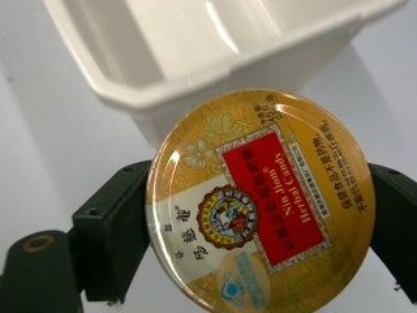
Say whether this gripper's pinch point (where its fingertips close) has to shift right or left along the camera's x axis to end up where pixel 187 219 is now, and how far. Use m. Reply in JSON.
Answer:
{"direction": "left", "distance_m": 0.022}

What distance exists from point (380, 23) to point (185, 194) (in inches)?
12.64

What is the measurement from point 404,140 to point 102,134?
0.282 metres

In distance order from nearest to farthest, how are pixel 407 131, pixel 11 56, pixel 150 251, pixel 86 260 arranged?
pixel 86 260 → pixel 150 251 → pixel 11 56 → pixel 407 131

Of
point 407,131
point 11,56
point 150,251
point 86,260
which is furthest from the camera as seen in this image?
point 407,131

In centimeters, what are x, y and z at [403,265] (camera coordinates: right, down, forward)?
(5.2, 2.9, 7.2)

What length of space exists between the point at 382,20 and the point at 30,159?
0.363m

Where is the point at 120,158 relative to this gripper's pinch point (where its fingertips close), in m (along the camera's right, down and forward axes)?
(-0.088, -0.005, 0.125)

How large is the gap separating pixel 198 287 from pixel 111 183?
3.8 centimetres

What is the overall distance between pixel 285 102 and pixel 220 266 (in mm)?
50

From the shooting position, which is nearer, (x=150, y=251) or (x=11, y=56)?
(x=150, y=251)

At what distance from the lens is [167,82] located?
0.810ft

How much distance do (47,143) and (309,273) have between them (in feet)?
0.740

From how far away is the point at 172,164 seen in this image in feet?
0.264

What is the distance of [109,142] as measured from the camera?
0.781 ft

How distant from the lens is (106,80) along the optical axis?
0.815 ft

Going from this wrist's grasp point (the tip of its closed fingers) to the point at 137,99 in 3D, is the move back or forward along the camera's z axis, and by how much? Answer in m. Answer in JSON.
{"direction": "forward", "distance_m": 0.131}

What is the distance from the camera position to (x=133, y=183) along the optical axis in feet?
0.270

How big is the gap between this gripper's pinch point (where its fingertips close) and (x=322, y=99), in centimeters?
19.1

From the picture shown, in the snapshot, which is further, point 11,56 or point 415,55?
point 415,55

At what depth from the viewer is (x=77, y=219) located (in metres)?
0.066

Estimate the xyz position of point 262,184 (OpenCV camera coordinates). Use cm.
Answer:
(1.5, 0.8, 7.9)

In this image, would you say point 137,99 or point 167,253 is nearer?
point 167,253

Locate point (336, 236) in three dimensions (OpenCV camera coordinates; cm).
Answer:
(3.6, 2.3, 7.8)

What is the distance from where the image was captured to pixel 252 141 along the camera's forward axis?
3.19 inches

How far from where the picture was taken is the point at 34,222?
0.221 meters

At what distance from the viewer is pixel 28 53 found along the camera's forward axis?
0.247m
